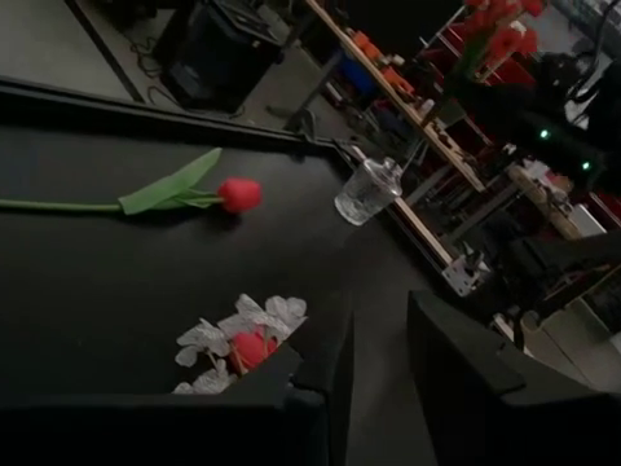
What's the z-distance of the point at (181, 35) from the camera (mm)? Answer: 2393 mm
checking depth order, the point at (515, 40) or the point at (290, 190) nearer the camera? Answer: the point at (515, 40)
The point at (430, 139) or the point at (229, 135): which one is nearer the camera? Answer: the point at (229, 135)
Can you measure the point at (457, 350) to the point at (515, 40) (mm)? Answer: 464 mm
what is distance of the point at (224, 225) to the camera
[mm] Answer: 408 mm
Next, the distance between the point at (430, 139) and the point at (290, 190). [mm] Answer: 2321 mm
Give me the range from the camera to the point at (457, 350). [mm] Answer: 70 mm
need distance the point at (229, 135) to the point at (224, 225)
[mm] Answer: 158 mm
